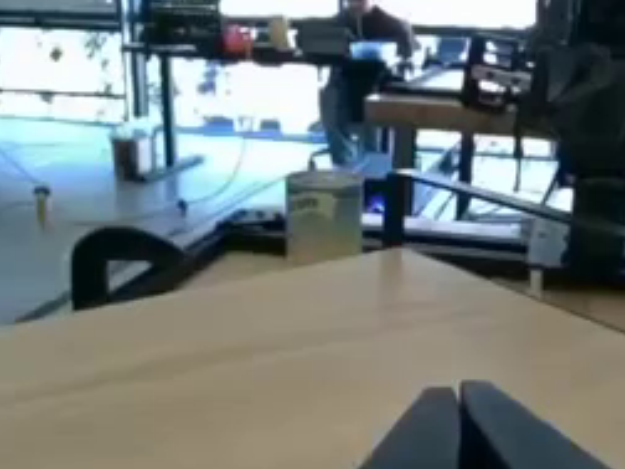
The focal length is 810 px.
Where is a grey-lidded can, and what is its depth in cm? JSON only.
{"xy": [318, 192], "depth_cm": 66.5}
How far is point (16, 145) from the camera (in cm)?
474.8
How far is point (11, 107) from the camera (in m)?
4.838
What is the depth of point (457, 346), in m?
0.247
